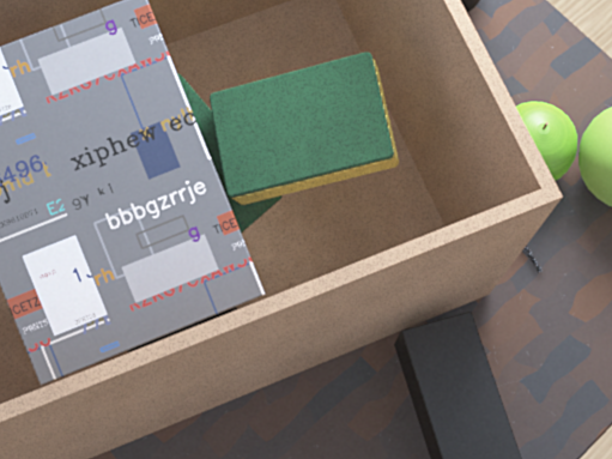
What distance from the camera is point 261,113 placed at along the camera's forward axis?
72.4cm

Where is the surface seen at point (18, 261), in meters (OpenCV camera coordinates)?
(-0.176, 0.020, 0.667)

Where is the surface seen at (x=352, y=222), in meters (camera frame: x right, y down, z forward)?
(0.036, -0.006, 0.851)

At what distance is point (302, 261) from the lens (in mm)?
840

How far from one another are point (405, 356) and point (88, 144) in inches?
10.96

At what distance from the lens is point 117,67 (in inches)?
26.50

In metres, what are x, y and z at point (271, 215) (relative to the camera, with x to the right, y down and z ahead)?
(-0.027, -0.011, 0.851)

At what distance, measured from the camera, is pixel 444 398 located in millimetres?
765

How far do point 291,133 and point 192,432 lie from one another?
0.239 m

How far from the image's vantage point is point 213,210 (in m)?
0.678

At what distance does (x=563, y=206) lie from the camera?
86.5cm

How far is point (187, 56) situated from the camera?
0.891 metres

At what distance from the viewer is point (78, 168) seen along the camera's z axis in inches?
26.39

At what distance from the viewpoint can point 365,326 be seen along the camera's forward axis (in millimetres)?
755
